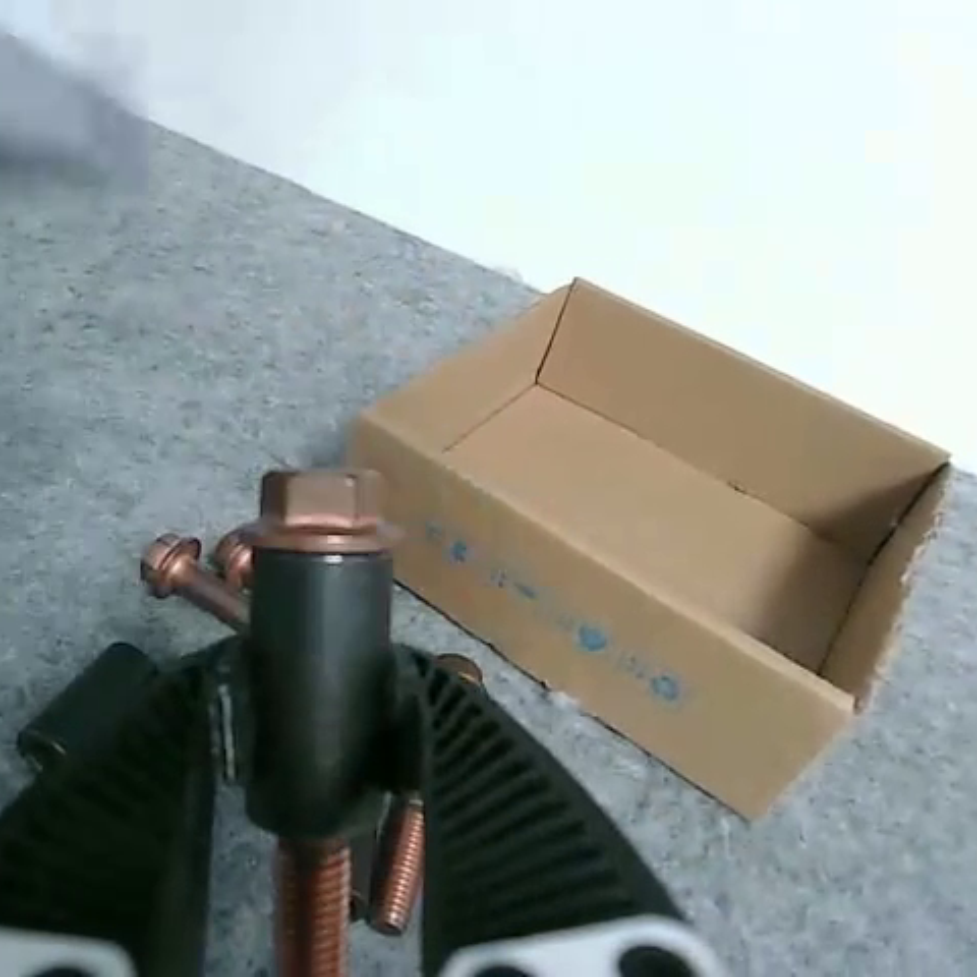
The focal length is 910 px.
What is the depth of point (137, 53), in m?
0.534
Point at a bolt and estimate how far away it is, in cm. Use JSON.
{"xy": [169, 564], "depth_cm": 26.3}
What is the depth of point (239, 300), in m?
0.411
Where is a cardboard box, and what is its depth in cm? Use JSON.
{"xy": [680, 534], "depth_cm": 33.6}
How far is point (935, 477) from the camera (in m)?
0.319
